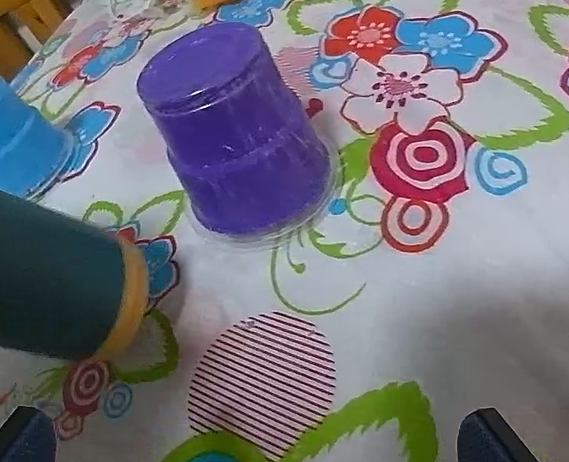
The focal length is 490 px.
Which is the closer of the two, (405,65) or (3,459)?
(3,459)

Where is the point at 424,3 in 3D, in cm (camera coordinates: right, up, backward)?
(9.8, 15.9, -30.2)

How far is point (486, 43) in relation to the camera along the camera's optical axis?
25.5cm

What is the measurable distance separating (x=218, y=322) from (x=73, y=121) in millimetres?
253

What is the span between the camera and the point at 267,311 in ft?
0.643

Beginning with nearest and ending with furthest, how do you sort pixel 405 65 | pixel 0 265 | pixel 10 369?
pixel 0 265, pixel 10 369, pixel 405 65

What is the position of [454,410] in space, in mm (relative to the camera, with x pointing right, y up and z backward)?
(58, -59, -148)

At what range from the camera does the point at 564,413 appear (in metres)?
0.133

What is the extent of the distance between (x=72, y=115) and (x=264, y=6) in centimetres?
18.2

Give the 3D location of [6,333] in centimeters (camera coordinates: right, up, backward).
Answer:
(-9.2, -3.3, -14.0)

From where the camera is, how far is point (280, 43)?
32.0cm

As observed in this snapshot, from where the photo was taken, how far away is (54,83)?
44.0 centimetres

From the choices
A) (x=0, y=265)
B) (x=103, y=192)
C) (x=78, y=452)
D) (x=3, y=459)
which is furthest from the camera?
(x=103, y=192)

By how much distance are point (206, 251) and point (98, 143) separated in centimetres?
15.6

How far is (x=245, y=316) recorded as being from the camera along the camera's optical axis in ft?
0.650

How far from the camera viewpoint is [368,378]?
165mm

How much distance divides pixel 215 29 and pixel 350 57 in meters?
0.119

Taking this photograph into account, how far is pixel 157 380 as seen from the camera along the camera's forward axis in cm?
19.2

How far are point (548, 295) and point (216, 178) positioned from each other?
0.136 metres

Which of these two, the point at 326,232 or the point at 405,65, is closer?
the point at 326,232

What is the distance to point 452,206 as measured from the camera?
0.197 meters

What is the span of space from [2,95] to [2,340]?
0.206 metres
